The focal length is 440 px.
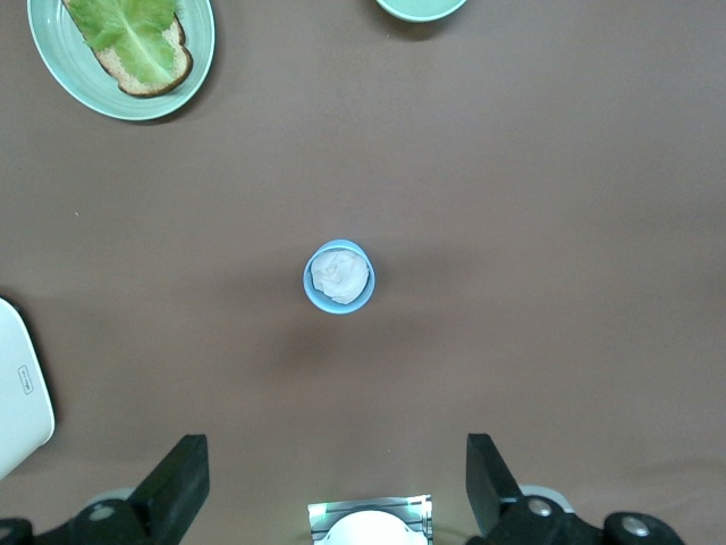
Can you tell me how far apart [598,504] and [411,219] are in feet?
1.843

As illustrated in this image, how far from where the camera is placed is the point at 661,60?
53.7 cm

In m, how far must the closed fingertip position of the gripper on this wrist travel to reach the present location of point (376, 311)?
0.445

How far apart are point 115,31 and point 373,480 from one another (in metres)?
0.683

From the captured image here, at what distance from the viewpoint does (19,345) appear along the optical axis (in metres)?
0.568

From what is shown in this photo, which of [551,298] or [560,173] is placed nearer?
[560,173]

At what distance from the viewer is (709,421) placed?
0.675 meters

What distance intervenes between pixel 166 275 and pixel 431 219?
360 mm

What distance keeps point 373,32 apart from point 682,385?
66.5cm

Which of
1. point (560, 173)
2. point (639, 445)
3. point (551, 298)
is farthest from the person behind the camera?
point (639, 445)

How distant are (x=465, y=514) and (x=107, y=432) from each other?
1.860ft

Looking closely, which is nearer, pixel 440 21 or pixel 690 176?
pixel 440 21

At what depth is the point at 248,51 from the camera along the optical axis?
51.8 cm

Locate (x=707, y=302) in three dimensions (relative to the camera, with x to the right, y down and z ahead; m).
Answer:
(0.487, 0.036, 0.623)

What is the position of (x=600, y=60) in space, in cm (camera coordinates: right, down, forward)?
(28.7, -26.6, 53.5)

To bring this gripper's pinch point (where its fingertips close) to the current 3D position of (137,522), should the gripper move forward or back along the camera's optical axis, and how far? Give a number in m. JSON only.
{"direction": "back", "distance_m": 0.063}

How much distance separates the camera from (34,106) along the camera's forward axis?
0.524 meters

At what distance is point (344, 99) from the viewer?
0.536 metres

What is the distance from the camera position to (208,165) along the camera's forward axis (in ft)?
1.803

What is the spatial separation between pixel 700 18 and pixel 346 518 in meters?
0.827

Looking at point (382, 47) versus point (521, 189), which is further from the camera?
point (521, 189)

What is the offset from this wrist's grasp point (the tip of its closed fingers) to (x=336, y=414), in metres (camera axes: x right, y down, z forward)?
(-0.034, 0.140, 0.484)

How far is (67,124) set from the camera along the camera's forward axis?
53.0 cm

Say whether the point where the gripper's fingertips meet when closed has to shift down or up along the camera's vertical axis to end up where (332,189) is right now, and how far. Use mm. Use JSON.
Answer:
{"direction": "up", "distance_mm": 175}

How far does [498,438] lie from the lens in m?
0.668

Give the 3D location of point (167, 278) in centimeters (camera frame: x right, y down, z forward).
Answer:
(-26.6, 0.2, 58.5)

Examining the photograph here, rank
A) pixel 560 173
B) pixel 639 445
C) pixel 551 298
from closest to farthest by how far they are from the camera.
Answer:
1. pixel 560 173
2. pixel 551 298
3. pixel 639 445
